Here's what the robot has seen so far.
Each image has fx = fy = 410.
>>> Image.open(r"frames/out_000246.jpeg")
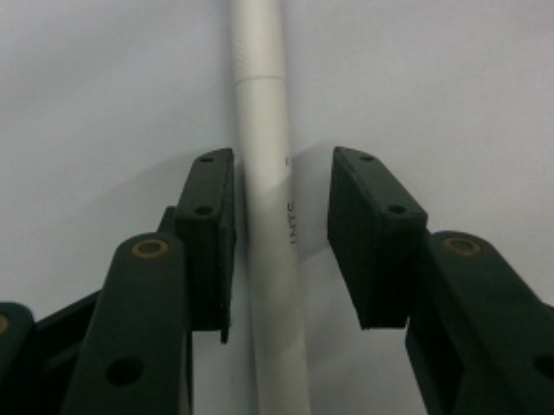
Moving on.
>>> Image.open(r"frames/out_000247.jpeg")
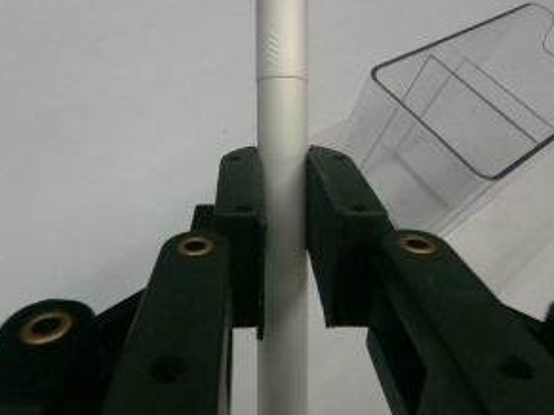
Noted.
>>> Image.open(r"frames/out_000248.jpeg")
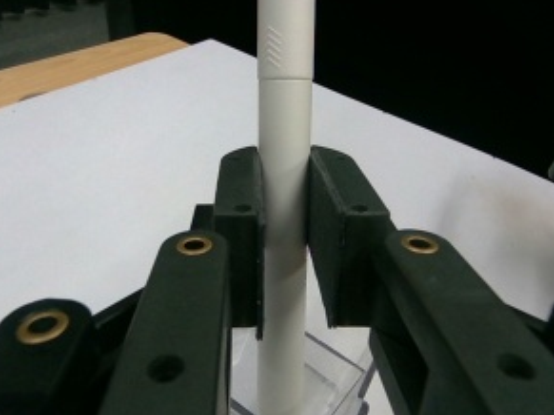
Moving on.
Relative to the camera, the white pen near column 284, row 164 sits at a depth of 0.10 m.
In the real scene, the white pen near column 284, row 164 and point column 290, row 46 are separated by 0.03 m, point to point.
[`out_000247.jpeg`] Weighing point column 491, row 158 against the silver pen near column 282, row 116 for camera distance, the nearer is the silver pen near column 282, row 116.
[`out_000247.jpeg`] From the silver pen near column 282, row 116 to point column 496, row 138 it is 0.22 m.
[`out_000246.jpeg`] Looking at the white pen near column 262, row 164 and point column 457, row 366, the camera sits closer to point column 457, row 366.
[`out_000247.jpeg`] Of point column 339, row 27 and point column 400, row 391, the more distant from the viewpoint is point column 339, row 27.
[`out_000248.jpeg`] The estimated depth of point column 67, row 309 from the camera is 0.06 m.
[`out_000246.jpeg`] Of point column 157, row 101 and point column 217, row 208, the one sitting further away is point column 157, row 101.
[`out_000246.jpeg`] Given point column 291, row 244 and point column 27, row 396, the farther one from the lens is point column 291, row 244.
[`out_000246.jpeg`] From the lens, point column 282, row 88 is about 0.10 m away.
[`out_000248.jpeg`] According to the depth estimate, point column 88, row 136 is 0.34 m from the camera.
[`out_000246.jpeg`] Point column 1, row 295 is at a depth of 0.11 m.
